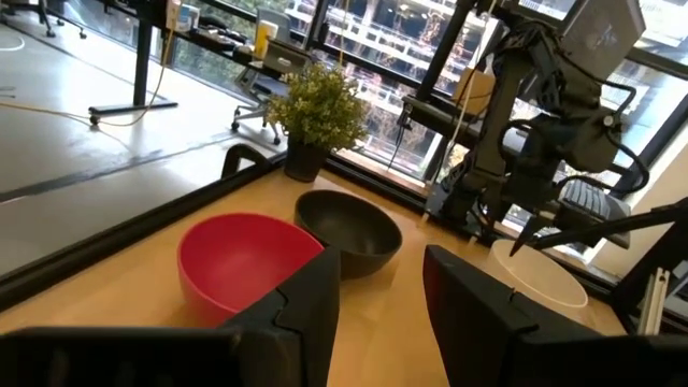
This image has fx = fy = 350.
[request] Of the black bowl at <349, 225> and the red bowl at <244, 251>, which is nearer to your fingertips?
[reply] The red bowl.
